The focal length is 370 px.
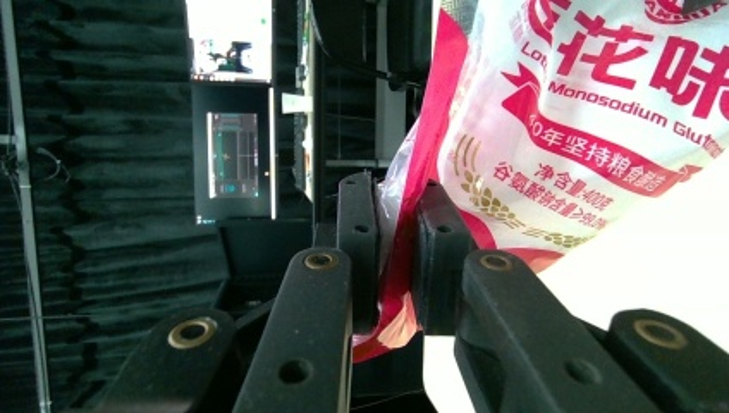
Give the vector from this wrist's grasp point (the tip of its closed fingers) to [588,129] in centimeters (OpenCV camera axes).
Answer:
(6.8, -2.8, 1.7)

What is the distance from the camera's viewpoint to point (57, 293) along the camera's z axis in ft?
6.651

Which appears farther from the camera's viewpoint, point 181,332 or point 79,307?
point 79,307

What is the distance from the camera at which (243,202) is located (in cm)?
172.3

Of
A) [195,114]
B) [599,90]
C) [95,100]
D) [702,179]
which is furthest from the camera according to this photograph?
[95,100]

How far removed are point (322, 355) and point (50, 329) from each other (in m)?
2.710

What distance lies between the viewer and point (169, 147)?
2029 mm

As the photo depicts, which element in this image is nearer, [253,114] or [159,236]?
[253,114]

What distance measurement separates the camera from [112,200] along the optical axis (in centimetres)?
201.8

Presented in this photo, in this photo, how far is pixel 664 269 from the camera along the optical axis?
0.231m

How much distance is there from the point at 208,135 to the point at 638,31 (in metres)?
1.770

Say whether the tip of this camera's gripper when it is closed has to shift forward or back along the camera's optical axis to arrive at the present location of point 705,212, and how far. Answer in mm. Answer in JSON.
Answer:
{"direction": "forward", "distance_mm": 96}

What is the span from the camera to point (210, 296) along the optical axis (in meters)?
2.130

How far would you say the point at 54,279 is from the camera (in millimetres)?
2019

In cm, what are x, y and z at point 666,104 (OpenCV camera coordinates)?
(9.5, -3.2, 11.6)

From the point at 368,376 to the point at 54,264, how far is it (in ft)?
5.991

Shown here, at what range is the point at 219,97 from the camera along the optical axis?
166.7 centimetres

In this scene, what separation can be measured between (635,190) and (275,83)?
1.732 metres

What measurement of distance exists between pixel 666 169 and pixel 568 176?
30mm

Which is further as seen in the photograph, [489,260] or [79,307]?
[79,307]

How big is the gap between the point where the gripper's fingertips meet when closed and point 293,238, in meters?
1.744

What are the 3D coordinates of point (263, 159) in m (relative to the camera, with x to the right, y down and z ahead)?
(-0.460, -0.217, 1.714)

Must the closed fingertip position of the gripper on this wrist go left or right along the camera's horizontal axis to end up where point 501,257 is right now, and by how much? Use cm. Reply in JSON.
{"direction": "right", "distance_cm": 1.8}

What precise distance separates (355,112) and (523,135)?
1.987 m

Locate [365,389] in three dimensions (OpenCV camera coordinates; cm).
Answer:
(0.4, 69.8, 141.9)

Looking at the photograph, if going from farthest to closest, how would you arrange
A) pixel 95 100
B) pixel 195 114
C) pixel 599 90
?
pixel 95 100
pixel 195 114
pixel 599 90

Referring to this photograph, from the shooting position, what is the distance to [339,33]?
107.7cm
